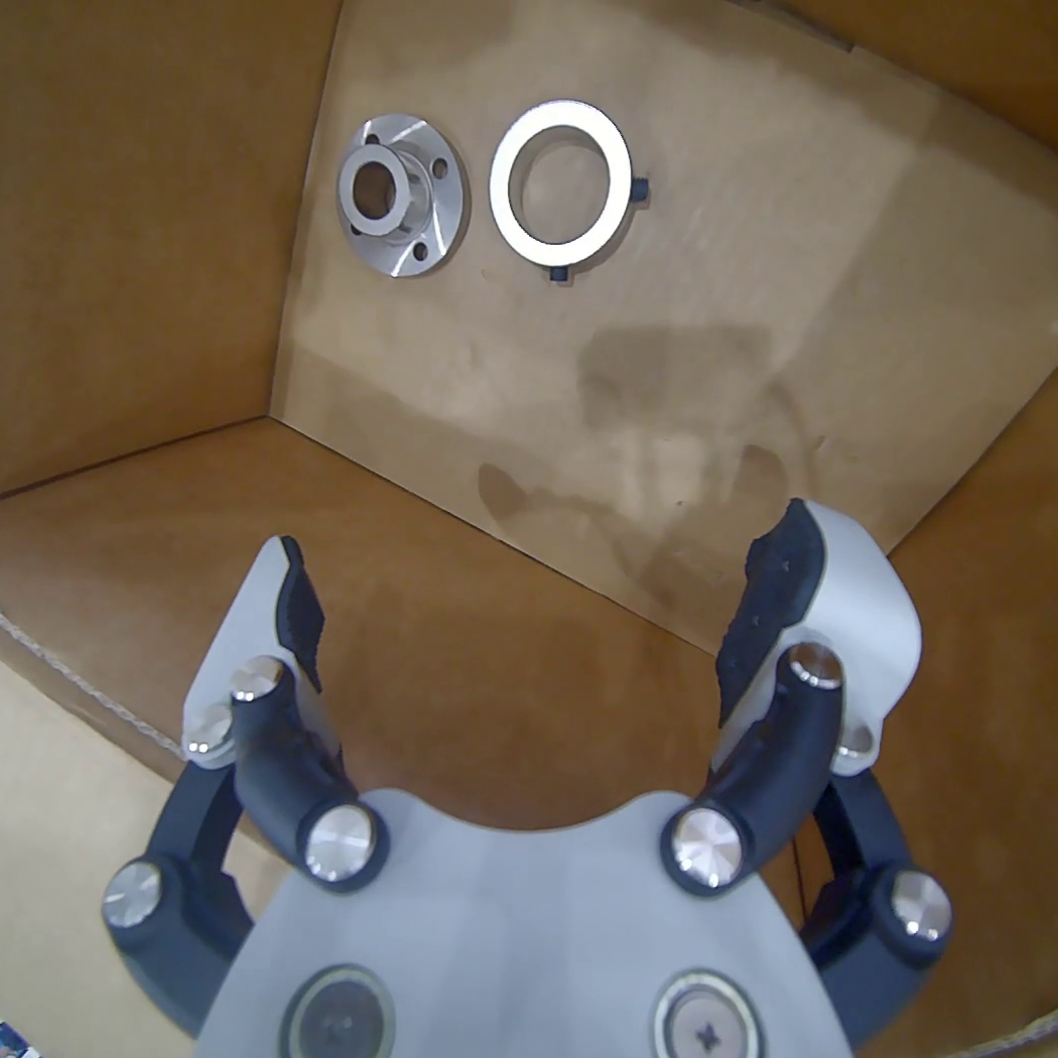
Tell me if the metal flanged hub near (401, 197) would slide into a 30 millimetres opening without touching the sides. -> no
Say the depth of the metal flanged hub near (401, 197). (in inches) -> 6.7 inches
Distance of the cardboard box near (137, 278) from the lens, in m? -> 0.159 metres
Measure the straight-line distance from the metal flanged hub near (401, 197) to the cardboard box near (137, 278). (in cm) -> 9.5 centimetres
